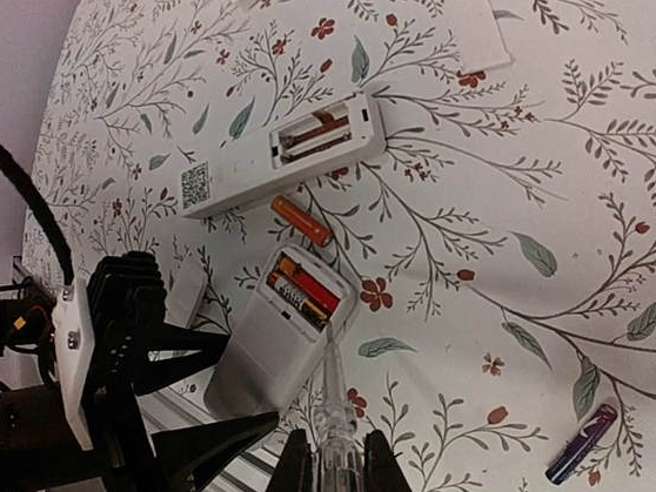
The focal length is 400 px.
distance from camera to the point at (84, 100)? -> 0.429 meters from the camera.
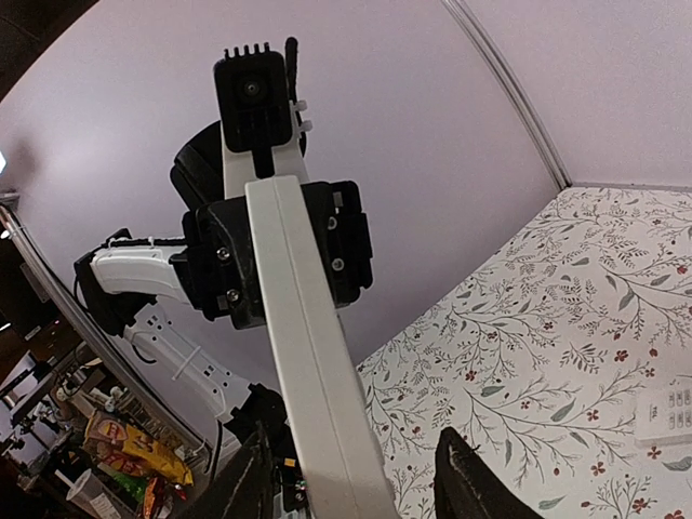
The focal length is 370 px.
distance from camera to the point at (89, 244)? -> 0.609 meters from the camera.
